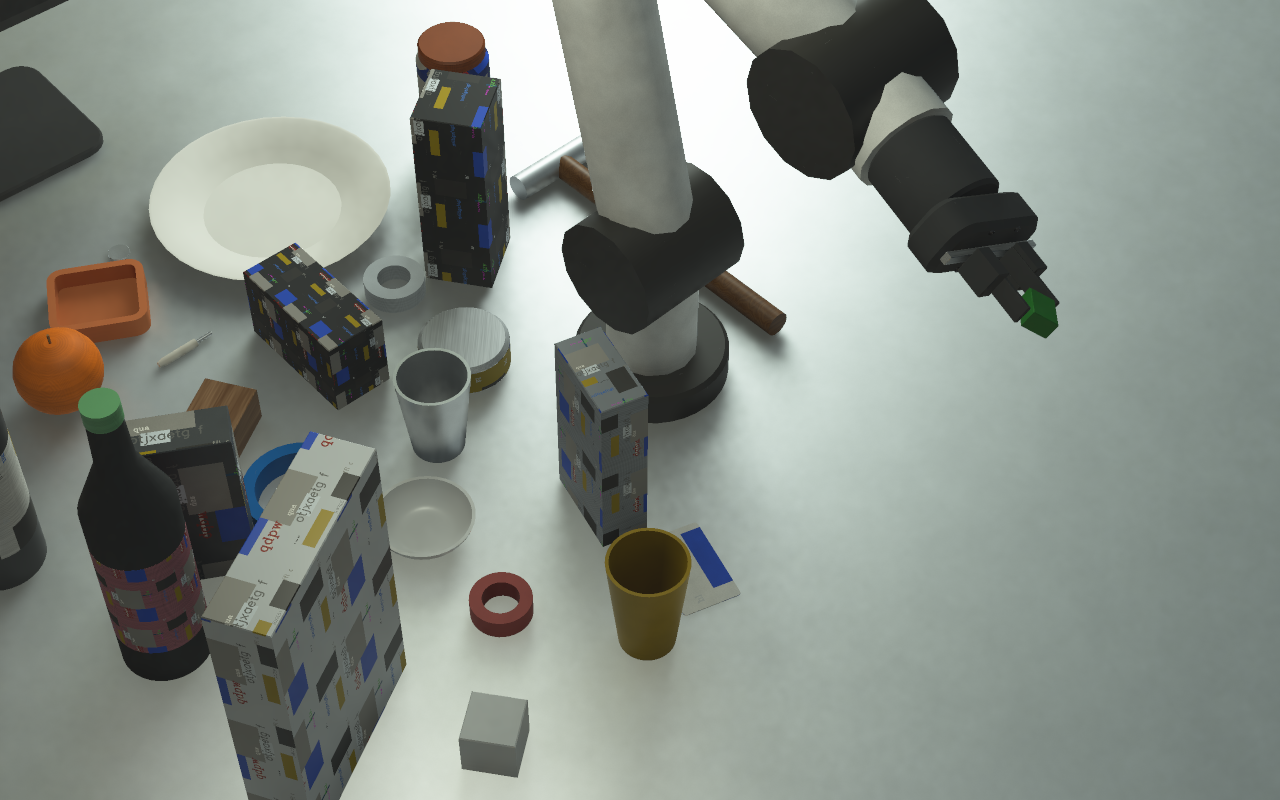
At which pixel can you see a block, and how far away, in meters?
(1039, 313), 1.472 meters

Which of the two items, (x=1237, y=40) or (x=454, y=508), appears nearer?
(x=454, y=508)

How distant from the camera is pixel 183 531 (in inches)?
63.70

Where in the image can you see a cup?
[647, 573]

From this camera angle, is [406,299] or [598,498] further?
[406,299]

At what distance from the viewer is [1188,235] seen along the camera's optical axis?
206.3cm

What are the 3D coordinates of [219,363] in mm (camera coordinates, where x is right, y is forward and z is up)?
(-391, 1944, 34)

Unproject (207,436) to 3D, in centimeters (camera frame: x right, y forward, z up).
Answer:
(-34.4, 166.1, -2.9)

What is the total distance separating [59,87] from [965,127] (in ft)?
3.126

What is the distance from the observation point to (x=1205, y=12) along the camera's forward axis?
2297 millimetres

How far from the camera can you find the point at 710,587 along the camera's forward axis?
1.774m

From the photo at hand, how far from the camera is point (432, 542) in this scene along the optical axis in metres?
1.800

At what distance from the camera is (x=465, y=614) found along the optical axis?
1.755 m

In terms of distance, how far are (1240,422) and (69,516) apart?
1051 mm

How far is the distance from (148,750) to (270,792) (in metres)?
0.149

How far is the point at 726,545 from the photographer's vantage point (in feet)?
5.921

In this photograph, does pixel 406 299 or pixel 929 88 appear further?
pixel 406 299

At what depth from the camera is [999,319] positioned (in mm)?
1985

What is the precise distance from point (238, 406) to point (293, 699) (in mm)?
449
